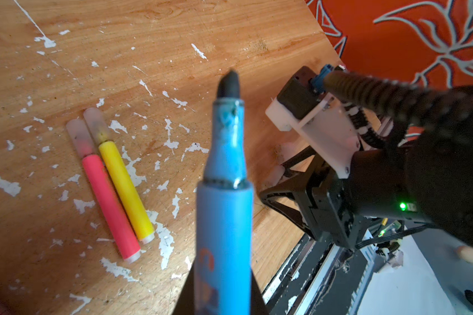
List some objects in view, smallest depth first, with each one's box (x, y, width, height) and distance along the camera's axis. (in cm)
- pink marker: [66, 119, 74, 144], 17.0 cm
- yellow marker: [84, 108, 70, 136], 17.5 cm

